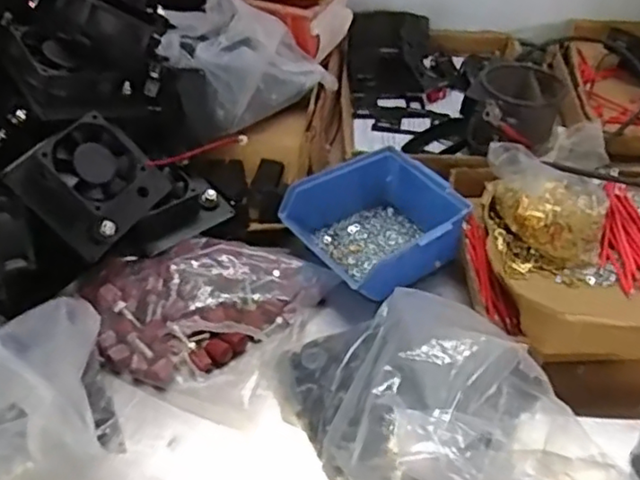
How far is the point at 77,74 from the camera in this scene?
0.505 meters

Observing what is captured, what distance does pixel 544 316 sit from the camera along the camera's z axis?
446 millimetres

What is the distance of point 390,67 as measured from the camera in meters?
0.816

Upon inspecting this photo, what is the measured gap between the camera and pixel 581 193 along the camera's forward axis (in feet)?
1.863

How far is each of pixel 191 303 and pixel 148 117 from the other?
0.584 ft

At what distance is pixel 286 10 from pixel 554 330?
1.502 ft

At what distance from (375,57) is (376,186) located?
0.272 meters

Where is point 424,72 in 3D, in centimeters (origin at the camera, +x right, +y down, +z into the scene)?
(13.6, -21.5, 80.0)

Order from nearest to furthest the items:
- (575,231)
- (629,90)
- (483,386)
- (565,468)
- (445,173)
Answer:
(483,386) < (565,468) < (575,231) < (445,173) < (629,90)

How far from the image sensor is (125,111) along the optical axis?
0.547m

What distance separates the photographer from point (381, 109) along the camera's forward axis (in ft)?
2.522

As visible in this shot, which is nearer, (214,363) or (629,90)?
(214,363)

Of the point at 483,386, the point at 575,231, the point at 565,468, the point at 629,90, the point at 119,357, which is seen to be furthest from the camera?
the point at 629,90

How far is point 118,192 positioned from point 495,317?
1.050 feet

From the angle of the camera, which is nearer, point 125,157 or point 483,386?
point 483,386

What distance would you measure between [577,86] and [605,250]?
287 millimetres

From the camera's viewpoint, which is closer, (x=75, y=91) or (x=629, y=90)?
(x=75, y=91)

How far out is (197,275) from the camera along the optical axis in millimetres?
528

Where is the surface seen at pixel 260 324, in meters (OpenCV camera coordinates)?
(-0.048, 0.072, 0.528)

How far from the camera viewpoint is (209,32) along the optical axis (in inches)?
24.26

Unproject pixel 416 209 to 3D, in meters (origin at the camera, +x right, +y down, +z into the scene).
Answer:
(0.095, -0.030, 0.605)

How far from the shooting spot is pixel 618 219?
0.576 meters

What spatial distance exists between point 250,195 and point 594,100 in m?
0.471
